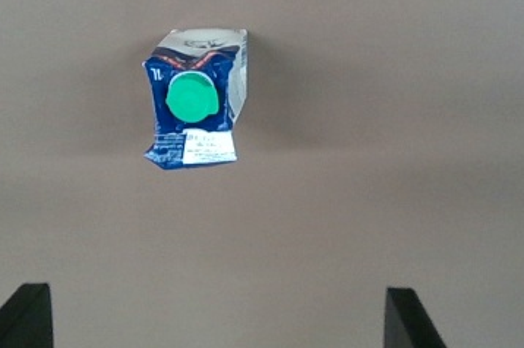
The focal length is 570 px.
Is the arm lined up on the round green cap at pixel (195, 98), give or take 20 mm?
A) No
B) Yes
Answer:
A)
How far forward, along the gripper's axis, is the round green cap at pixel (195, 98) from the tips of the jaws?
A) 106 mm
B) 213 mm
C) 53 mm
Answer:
B)
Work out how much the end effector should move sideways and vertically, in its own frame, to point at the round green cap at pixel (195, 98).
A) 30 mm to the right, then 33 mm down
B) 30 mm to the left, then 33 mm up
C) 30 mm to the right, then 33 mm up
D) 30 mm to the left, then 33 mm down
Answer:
B)
